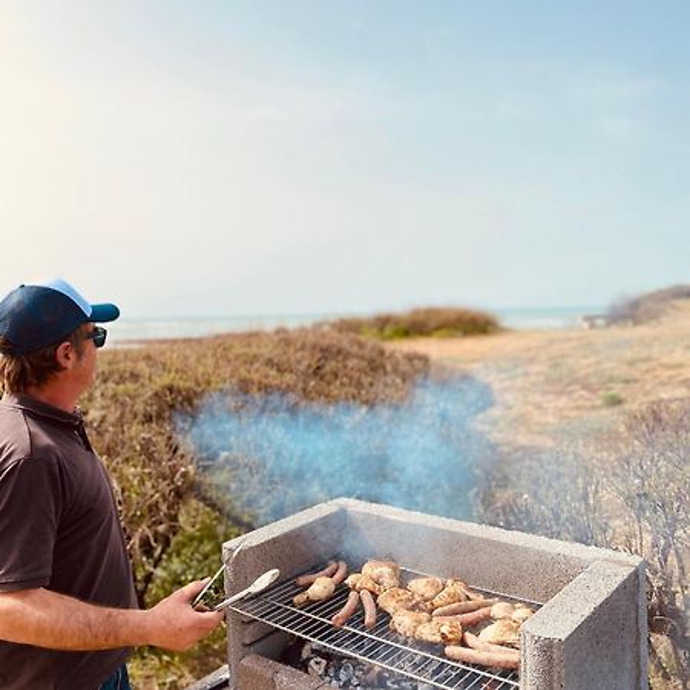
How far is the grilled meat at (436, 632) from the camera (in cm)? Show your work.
Edges: (414, 633), (463, 633)
Actual size ≈ 20.3 cm
Size in the image = 463 - 414 = 49 px
Focal length ≈ 720 px
Depth = focal length * actual size / size in the image = 720 * 20.3 / 49 = 298.3 cm
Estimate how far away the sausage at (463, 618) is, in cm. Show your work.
Edges: (434, 618), (491, 608)
Actual size ≈ 24.4 cm
Size in the image = sqrt((491 - 434)^2 + (618 - 608)^2) = 58 px
Depth = focal length * actual size / size in the image = 720 * 24.4 / 58 = 302.9 cm
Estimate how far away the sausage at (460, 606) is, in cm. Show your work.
Edges: (432, 614), (496, 601)
Actual size ≈ 28.6 cm
Size in the image = sqrt((496 - 432)^2 + (614 - 601)^2) = 65 px
Depth = focal length * actual size / size in the image = 720 * 28.6 / 65 = 316.8 cm
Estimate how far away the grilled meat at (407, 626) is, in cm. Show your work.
Edges: (390, 621), (429, 620)
Actual size ≈ 16.9 cm
Size in the image = sqrt((429 - 390)^2 + (621 - 620)^2) = 39 px
Depth = focal length * actual size / size in the image = 720 * 16.9 / 39 = 312.0 cm
